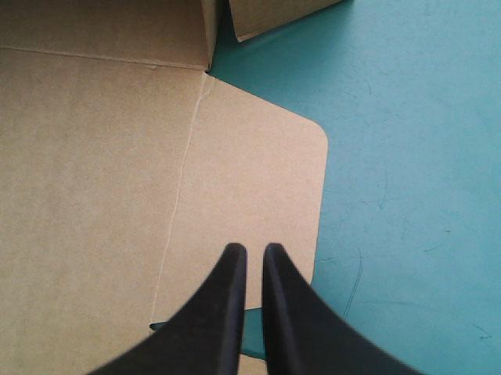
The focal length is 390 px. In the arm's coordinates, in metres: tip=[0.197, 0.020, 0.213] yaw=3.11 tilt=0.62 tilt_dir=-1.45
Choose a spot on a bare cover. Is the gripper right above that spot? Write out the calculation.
Bare cover: at (250, 180)
Going straight down, the gripper lands at: (272, 270)
Error right in the image: about -0.015 m
Error up in the image: about 0.061 m
Image right, in the arm's axes = (cos(yaw), sin(yaw)) = (cos(3.11), sin(3.11)) = (-1.000, 0.032)
Image up, in the arm's axes = (-sin(yaw), cos(yaw)) = (-0.032, -1.000)
Move = error right * image right + error up * image up = -0.015 * (-1.000, 0.032) + 0.061 * (-0.032, -1.000) = (0.013, -0.061) m
New position = tip + move = (0.197, 0.020) + (0.013, -0.061) = (0.210, -0.041) m
Distance to move = sqrt(0.013^2 + (-0.061)^2) = 0.062 m
Lined up (within 0.02 m)? 0.062 >= 0.02, so no
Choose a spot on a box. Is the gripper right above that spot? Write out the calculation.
Box: at (95, 156)
Going straight down, the gripper lands at: (272, 270)
Error right in the image: about -0.130 m
Error up in the image: about 0.078 m
Image right, in the arm's axes = (cos(yaw), sin(yaw)) = (cos(3.11), sin(3.11)) = (-1.000, 0.032)
Image up, in the arm's axes = (-sin(yaw), cos(yaw)) = (-0.032, -1.000)
Move = error right * image right + error up * image up = -0.130 * (-1.000, 0.032) + 0.078 * (-0.032, -1.000) = (0.128, -0.082) m
New position = tip + move = (0.197, 0.020) + (0.128, -0.082) = (0.325, -0.062) m
Distance to move = sqrt(0.128^2 + (-0.082)^2) = 0.152 m
Lined up (within 0.02 m)? 0.152 >= 0.02, so no
